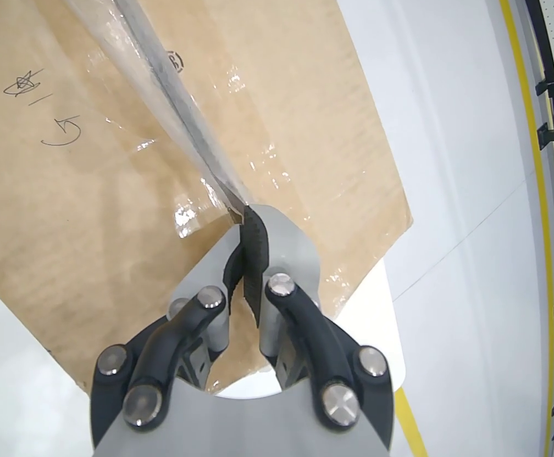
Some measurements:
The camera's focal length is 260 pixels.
Guess how far the tape strip located at (153,58) is from the lens. Give it in mm. Close to 101 millimeters.
Measure how far pixel (28,210) and the tape strip located at (153,58) are from each other. Give it in mm. Looks like 81 millimeters.
What is the direct line distance between pixel (486,341) and pixel (436,440) in mm? 680 millimeters
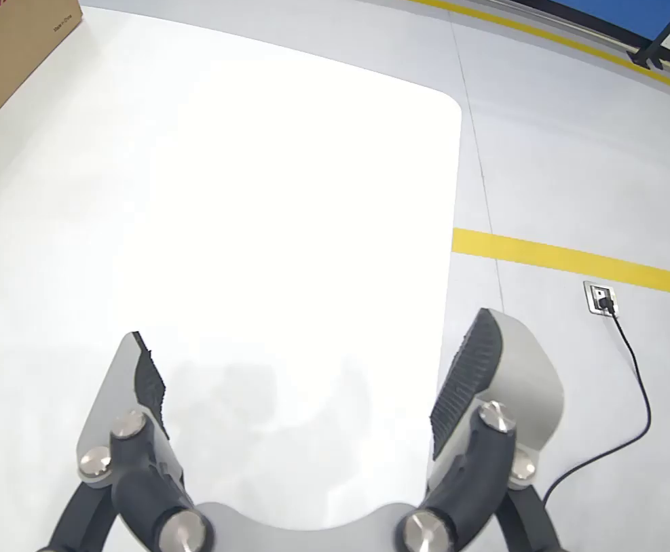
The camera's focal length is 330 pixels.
Guess how far pixel (429,315) is from the lens. Give it in mm. Close to 263 millimeters.
Measure how far pixel (386,79) and pixel (415,233) are from each other. Give it in mm. Looks like 219 millimeters.
What is the direct line distance between pixel (153,207) and pixel (429,315) in mm? 243 millimeters
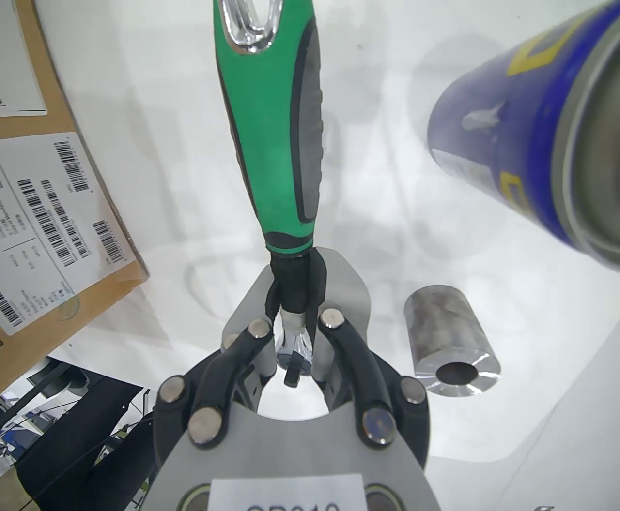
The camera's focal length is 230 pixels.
Guess how far the bore located at (446,338) is from the lens. Give it in mm. Close to 109 millimeters.
Measure how far the bore located at (446,338) and pixel (65,121) are from each other. Give it in mm. Looks like 268 millimeters.
What is the direct line distance between pixel (374,90) and pixel (420,271) in mm? 102 millimeters
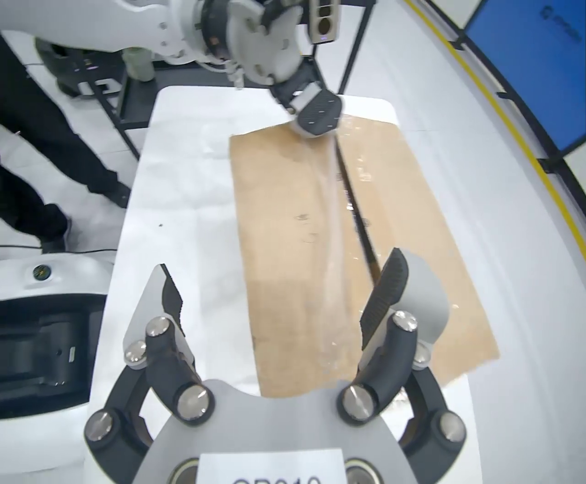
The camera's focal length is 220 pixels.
Guess how far pixel (172,59) is from the lens. Give it in mm. Close to 244 millimeters.
Measure how far pixel (165,248) and pixel (172,59) are from each other. Give it in mm. Looks like 278 millimeters.
What is the direct line distance between pixel (302,338) and pixel (457,177) in mm? 1665 millimeters
